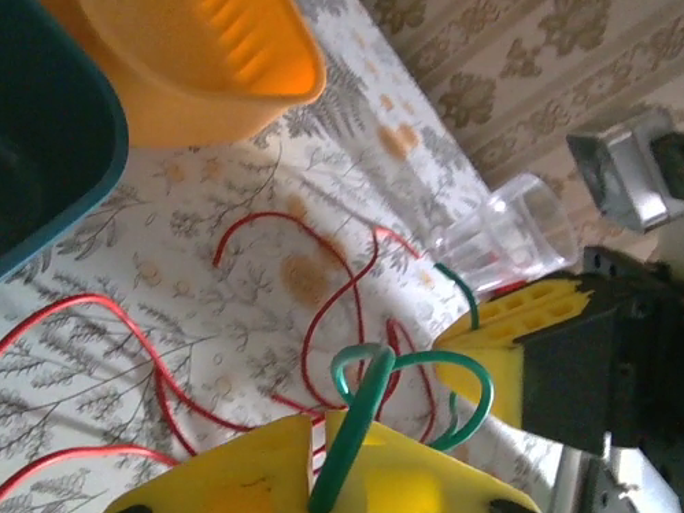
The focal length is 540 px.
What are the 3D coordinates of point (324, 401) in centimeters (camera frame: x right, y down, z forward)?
(-1.0, 8.2, 30.5)

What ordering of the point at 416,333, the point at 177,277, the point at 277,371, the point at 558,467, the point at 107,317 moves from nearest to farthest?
the point at 107,317
the point at 177,277
the point at 277,371
the point at 416,333
the point at 558,467

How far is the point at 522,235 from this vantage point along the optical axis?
423 mm

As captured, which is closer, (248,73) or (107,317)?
(107,317)

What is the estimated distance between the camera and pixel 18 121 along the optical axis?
0.224m

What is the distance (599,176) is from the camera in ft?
0.681

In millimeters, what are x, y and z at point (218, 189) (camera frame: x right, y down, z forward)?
(-75, -41, 321)

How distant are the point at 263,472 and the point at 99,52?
215 millimetres

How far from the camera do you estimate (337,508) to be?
64 millimetres

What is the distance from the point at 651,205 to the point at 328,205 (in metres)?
0.234

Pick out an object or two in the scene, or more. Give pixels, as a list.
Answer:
- clear plastic cup [503,233]
- green cable [432,355]

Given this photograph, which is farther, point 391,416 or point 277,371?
point 391,416

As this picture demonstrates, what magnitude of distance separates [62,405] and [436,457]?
0.608 ft

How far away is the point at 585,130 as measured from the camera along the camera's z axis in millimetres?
206

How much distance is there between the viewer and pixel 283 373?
11.64 inches

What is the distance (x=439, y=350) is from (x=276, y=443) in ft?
0.472

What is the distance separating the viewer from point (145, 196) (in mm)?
280

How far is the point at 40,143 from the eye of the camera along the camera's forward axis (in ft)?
0.743
